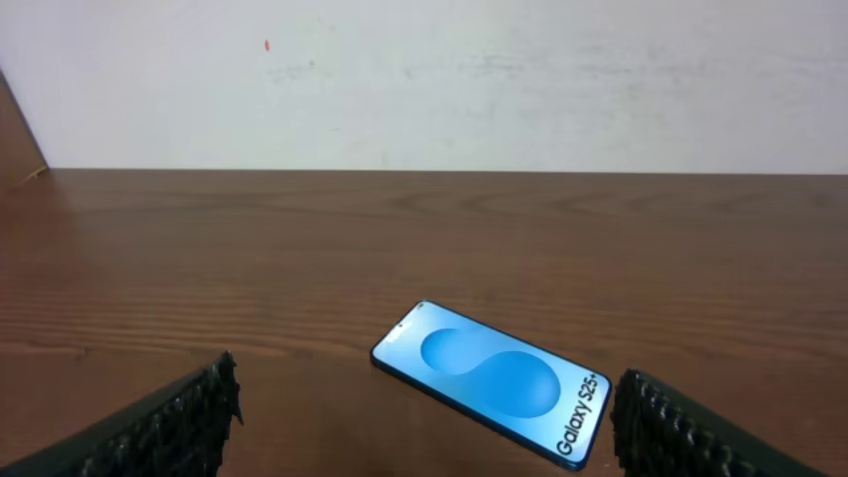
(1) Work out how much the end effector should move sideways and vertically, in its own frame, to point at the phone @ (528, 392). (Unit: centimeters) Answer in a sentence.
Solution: Aligning the claw with the phone @ (528, 392) in the gripper's frame takes 6.7cm right and 14.4cm down.
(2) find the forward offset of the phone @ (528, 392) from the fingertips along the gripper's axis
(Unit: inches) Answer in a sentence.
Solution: To be level with the phone @ (528, 392), the gripper must still advance 5.5in.
